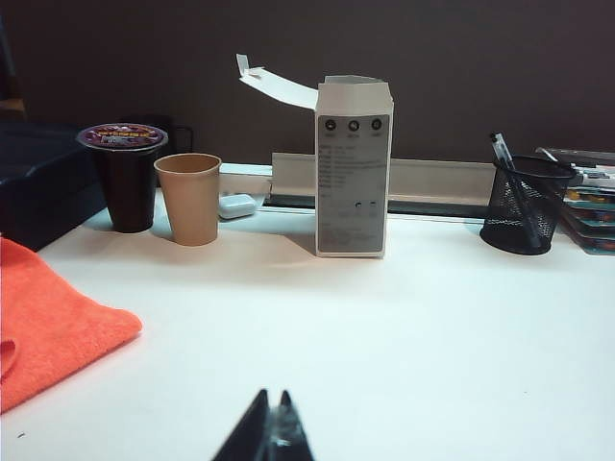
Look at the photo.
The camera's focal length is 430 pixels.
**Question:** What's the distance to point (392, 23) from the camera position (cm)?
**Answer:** 63.2

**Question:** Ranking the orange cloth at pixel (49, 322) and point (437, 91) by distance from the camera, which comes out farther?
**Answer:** point (437, 91)

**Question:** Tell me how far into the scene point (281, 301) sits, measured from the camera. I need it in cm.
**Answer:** 41.5

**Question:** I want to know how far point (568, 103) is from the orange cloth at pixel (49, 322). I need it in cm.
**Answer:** 72.0

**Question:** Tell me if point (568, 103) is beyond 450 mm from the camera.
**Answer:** Yes

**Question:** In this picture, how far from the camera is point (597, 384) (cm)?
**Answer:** 32.8

